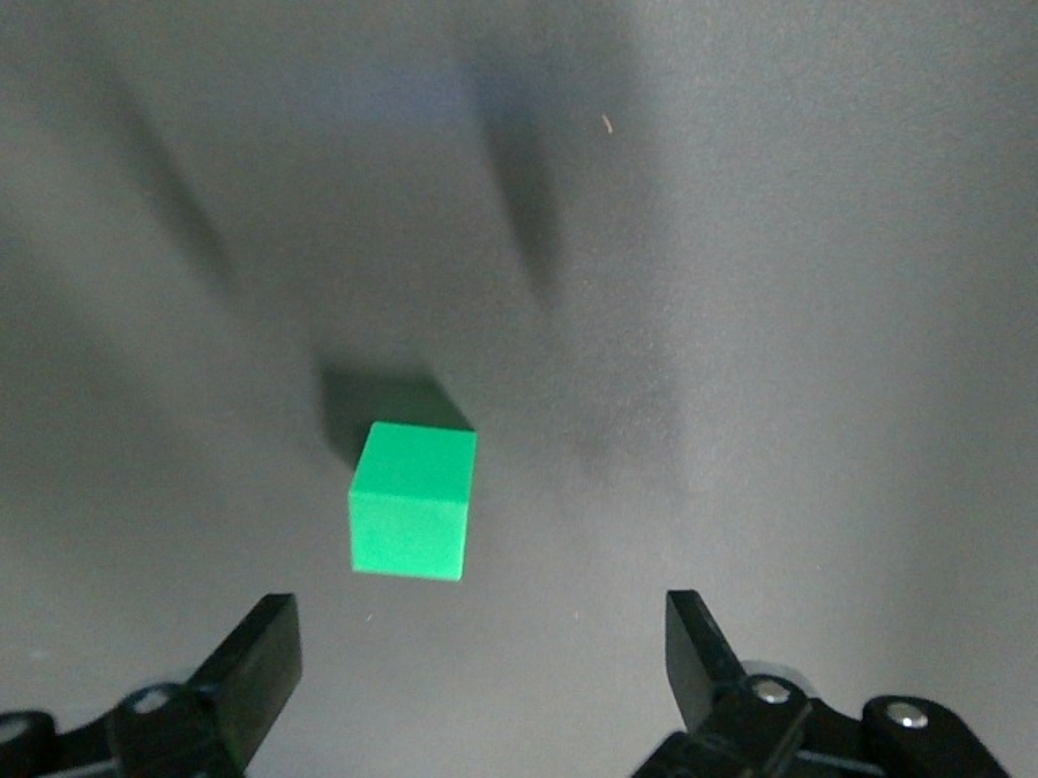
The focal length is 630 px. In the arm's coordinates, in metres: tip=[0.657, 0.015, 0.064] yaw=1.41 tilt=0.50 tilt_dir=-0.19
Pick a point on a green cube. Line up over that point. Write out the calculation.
Green cube: pixel (412, 482)
Going straight down, the gripper lands at: (495, 467)
Error right in the image: about -0.024 m
Error up in the image: about 0.015 m (measured in the arm's xy plane; from this camera angle, the point appears below the landing spot)
Image right, in the arm's axes = (cos(yaw), sin(yaw)) = (cos(1.41), sin(1.41)) = (0.160, 0.987)
Image up, in the arm's axes = (-sin(yaw), cos(yaw)) = (-0.987, 0.160)
Move = error right * image right + error up * image up = -0.024 * (0.160, 0.987) + 0.015 * (-0.987, 0.160) = (-0.019, -0.021) m
Target = tip + move = (0.657, 0.015) + (-0.019, -0.021) = (0.638, -0.006) m
Distance to move = sqrt((-0.019)^2 + (-0.021)^2) = 0.028 m
Lined up to begin with (within 0.02 m)? 0.028 >= 0.02, so no
